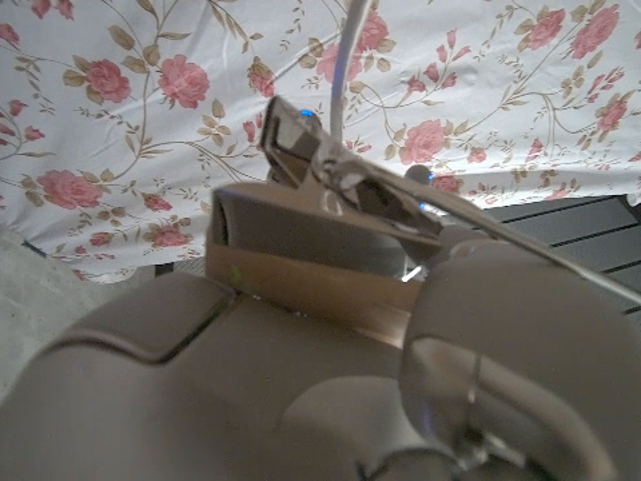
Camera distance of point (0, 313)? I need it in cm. 61.5 centimeters
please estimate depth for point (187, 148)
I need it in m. 0.441 meters
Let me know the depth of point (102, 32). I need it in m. 0.325 meters
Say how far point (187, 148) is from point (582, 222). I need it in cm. 163.3 centimeters
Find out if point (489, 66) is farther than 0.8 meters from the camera no
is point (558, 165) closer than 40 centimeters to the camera no
